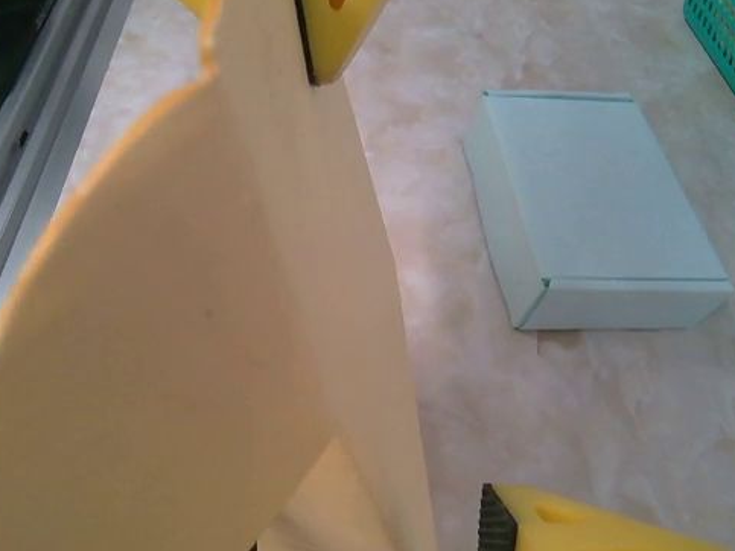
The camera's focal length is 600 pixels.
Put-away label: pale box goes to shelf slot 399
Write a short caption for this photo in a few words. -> Beige sheet near a pale box
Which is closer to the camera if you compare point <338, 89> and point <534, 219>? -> point <338, 89>
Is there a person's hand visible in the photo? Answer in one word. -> No
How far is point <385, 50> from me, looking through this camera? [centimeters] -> 45.9 centimeters
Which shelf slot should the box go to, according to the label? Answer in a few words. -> Slot 399
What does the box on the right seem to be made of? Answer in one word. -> Cardboard
